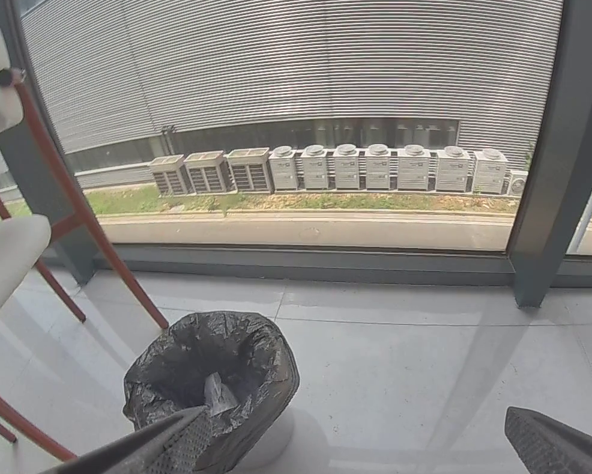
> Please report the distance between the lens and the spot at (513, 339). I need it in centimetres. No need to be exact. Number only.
60
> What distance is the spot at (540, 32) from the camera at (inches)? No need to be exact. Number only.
18
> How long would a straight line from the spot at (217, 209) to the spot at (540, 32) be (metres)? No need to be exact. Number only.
0.93
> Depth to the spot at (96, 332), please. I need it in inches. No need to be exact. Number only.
34
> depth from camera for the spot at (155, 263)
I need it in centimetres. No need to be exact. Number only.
104
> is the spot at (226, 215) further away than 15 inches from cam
Yep.
